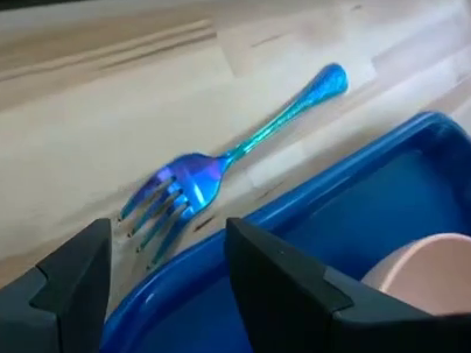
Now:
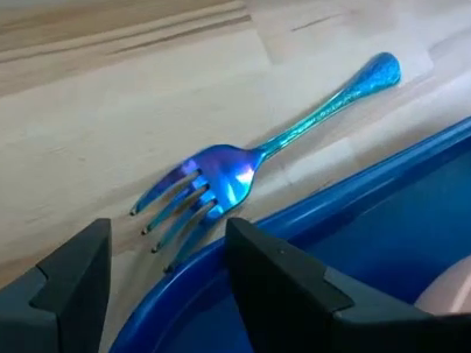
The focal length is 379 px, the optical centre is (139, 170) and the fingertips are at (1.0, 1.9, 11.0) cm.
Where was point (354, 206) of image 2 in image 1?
[311, 206]
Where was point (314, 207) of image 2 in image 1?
[279, 208]
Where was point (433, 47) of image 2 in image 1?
[375, 57]
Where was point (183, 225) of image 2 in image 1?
[161, 227]
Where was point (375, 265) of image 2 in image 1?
[329, 257]
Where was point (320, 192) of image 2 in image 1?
[285, 194]
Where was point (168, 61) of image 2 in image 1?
[145, 76]
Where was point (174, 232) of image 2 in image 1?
[153, 233]
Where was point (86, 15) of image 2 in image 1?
[72, 36]
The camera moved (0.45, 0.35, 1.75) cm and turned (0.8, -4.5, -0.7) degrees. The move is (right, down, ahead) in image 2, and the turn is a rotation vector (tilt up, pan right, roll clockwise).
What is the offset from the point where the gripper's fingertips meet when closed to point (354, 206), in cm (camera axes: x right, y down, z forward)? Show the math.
Same point in image 1: (311, 206)
Lens distortion: small, but the parallax is too slight for a reliable depth
Depth by eye ≈ 15.5 cm
Right of the camera = (x − centre x) × depth / focal length = (354 − 139) × 15.5 / 379 = 8.8 cm
Down from the camera = (y − centre y) × depth / focal length = (206 − 170) × 15.5 / 379 = 1.5 cm
Offset = (right, down, depth) − fingertips = (8.8, 1.5, 15.5) − (1.0, 1.9, 11.0) = (7.8, -0.4, 4.5) cm
If I closed now, would that point be between the fingertips? no
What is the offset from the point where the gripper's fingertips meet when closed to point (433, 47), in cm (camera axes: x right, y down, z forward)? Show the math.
Same point in image 1: (375, 57)
Lens distortion: small
With the camera's turn undone = (375, 57) rotated by (-0.8, 4.5, 0.7) degrees = (419, 60)
Disparity in x = 419 − 433 = -14 px
Pixels from centre = 419 − 139 = 280 px
Depth = (focal length × move right − pixels from centre × move ahead) / disparity = (379 × 0.45 − 280 × 1.75) / (-14) = (170.55 − 490) / (-14) = -319.45 / (-14) = 22.8 cm
Right of the camera ≈ 18.0 cm
Down from the camera ≈ -7.6 cm
Offset = (right, down, depth) − fingertips = (18.0, -7.6, 22.8) − (1.0, 1.9, 11.0) = (17.0, -9.5, 11.8) cm
If I closed now, would that point be between the fingertips? no
